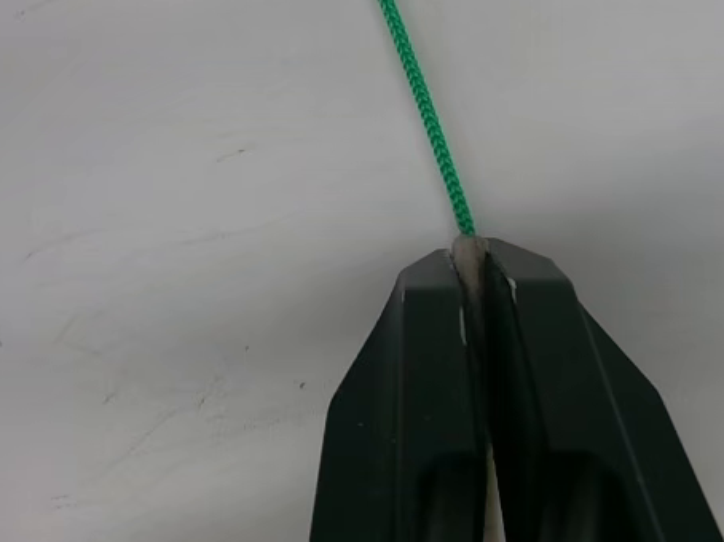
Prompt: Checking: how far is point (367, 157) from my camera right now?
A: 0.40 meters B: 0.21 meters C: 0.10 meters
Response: C: 0.10 meters

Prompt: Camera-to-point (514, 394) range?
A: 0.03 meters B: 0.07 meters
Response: B: 0.07 meters

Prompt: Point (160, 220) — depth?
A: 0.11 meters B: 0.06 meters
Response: A: 0.11 meters

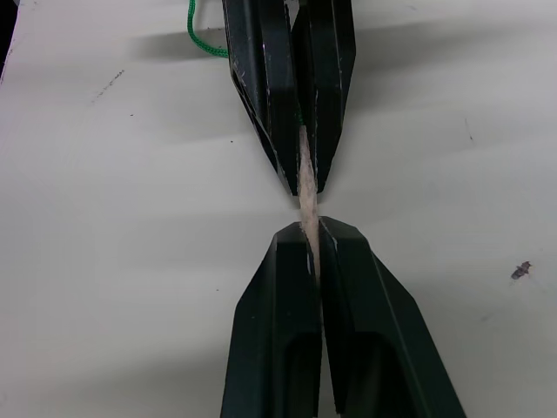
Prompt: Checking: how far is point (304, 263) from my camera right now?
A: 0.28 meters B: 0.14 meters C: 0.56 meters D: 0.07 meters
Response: D: 0.07 meters

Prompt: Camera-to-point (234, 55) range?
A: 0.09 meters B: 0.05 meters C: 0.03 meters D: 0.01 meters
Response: A: 0.09 meters

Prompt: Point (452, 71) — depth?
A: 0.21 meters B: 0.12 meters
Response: B: 0.12 meters

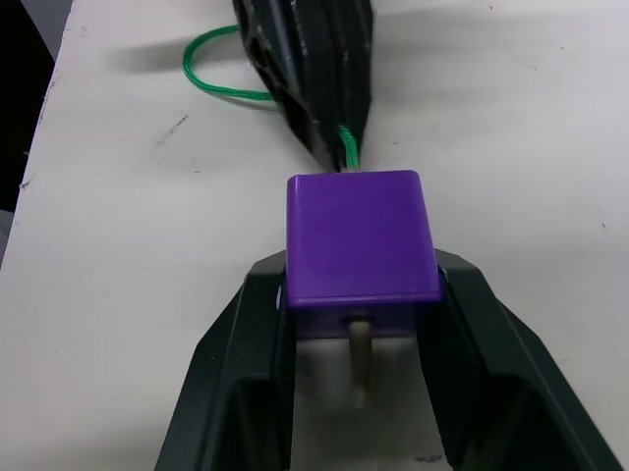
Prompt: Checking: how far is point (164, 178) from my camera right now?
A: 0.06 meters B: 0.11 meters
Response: B: 0.11 meters

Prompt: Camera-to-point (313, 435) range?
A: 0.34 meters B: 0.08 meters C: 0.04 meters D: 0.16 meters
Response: B: 0.08 meters

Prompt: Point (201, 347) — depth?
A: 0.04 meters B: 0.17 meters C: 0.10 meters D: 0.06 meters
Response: D: 0.06 meters

